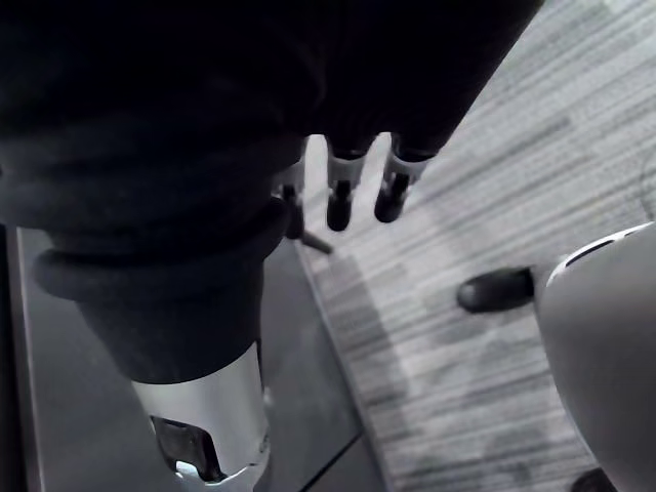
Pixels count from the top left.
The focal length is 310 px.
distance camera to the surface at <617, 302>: 15 centimetres
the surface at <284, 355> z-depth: 33 centimetres
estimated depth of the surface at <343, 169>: 14 centimetres
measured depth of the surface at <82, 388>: 17 centimetres
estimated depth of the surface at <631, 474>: 15 centimetres
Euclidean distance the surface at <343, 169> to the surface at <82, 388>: 18 centimetres
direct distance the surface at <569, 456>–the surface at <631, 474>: 43 centimetres
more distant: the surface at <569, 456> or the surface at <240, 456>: the surface at <569, 456>
